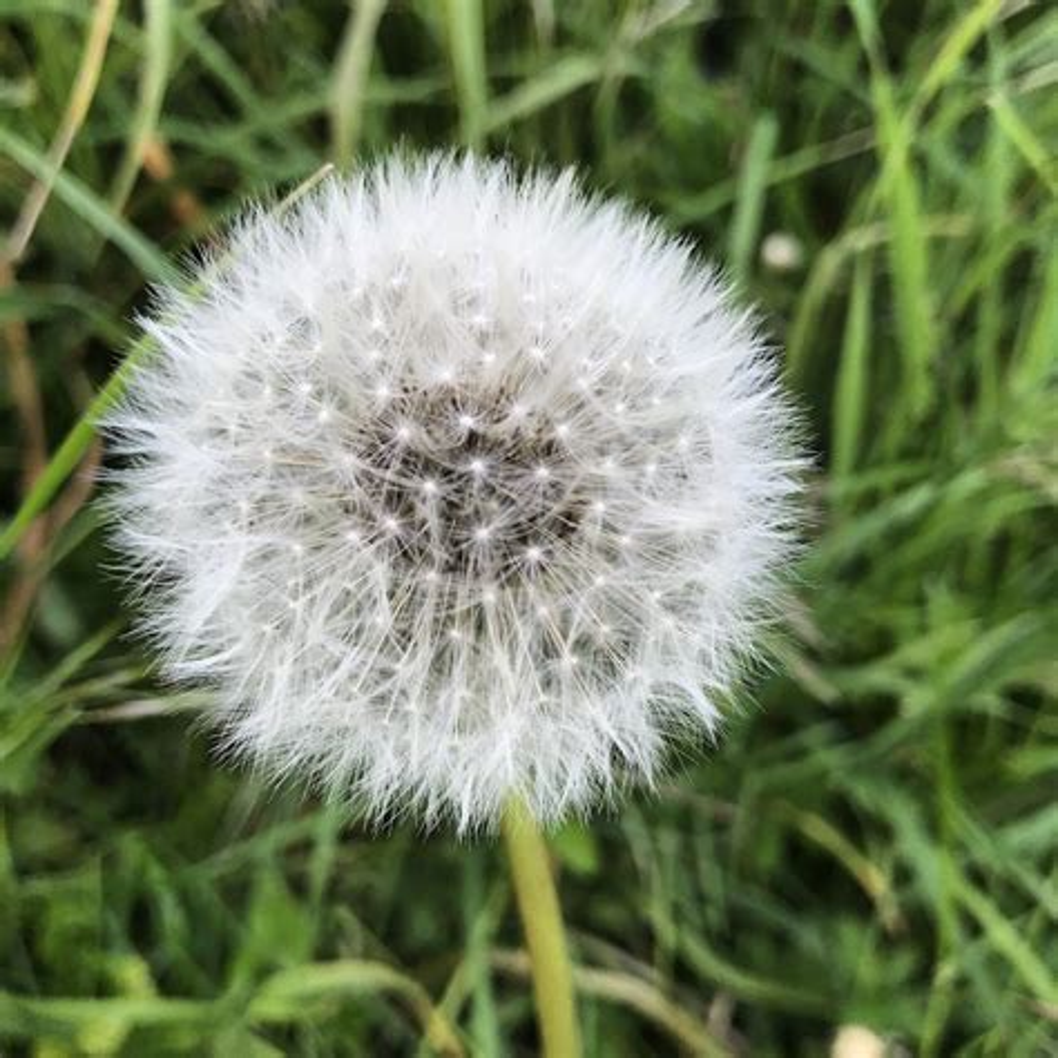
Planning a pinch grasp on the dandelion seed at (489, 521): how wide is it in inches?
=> approximately 1.8 inches
